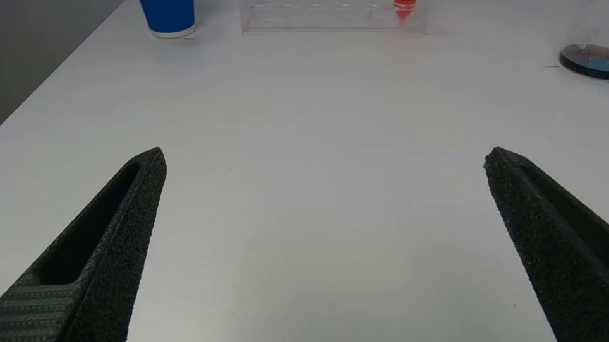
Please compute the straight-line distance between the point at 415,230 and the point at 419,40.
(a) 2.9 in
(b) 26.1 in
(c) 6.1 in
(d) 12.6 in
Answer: (d)
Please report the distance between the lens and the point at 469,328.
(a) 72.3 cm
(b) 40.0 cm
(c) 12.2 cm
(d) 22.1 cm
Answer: (d)
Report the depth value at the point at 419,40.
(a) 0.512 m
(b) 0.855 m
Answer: (a)
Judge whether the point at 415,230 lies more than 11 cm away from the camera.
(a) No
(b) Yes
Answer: (b)
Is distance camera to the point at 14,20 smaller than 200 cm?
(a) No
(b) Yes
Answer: (b)
